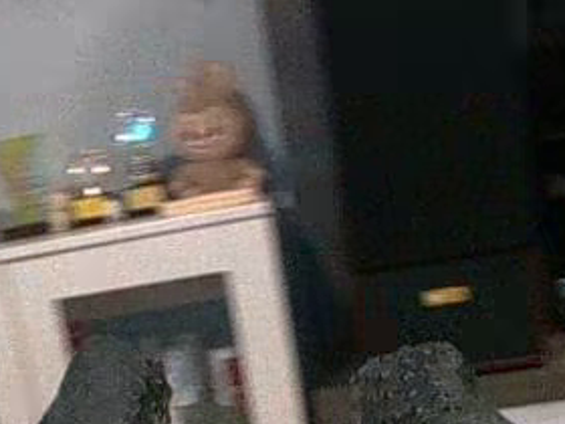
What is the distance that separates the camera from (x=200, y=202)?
1.11 meters

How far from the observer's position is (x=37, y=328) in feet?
3.52

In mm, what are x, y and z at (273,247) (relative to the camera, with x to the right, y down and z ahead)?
(-13, 47, 1053)

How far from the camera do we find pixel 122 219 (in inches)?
51.25

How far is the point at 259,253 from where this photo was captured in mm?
1050

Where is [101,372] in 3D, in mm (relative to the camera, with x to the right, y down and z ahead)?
(-20, 17, 87)

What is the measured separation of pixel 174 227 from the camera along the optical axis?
1057mm

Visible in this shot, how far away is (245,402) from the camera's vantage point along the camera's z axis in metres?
1.11

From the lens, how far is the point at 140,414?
0.261 ft

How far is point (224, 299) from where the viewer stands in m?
1.08

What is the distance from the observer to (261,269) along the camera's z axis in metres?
1.05
